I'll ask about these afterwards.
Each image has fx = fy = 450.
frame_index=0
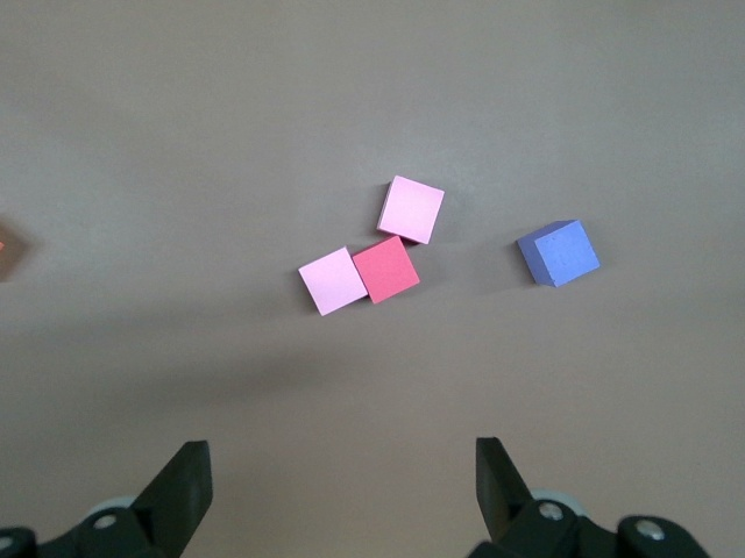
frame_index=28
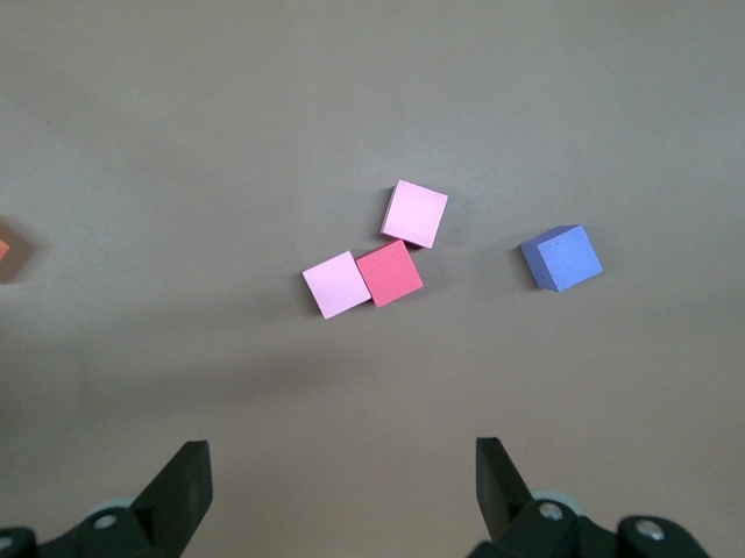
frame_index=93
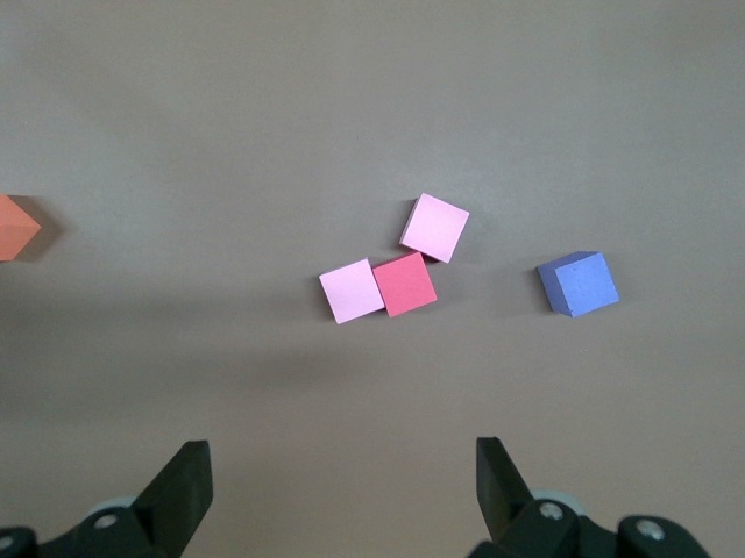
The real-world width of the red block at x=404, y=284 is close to 5.9 centimeters.
